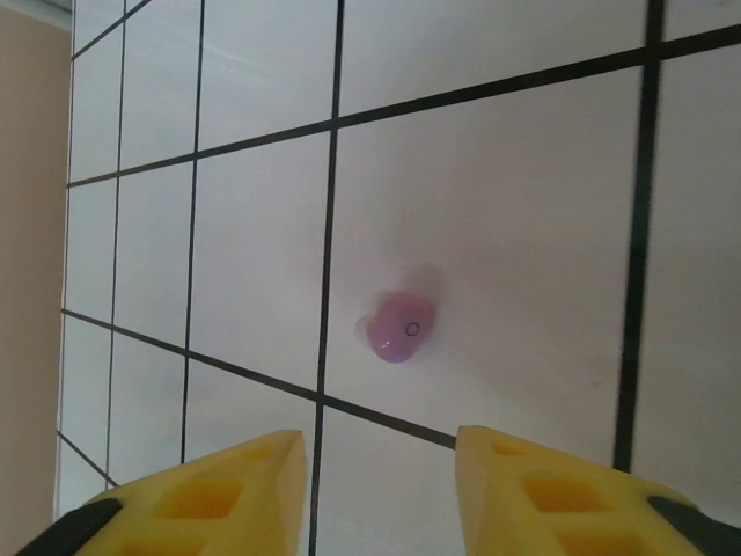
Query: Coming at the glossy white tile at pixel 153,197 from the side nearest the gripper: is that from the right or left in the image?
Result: right
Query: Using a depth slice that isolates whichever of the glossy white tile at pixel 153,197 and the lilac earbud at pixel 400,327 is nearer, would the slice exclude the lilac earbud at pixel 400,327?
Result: no
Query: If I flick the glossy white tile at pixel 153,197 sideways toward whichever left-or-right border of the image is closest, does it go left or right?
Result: left
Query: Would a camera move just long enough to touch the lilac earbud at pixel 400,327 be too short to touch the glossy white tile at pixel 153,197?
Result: yes
